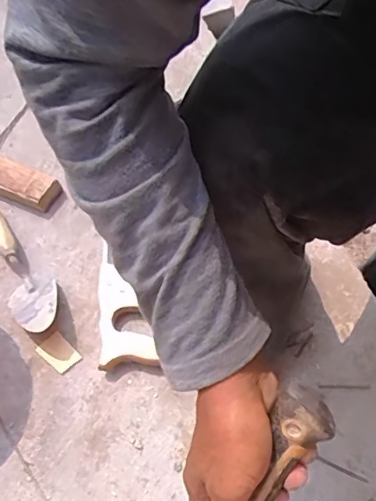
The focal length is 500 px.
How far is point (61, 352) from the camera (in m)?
0.743
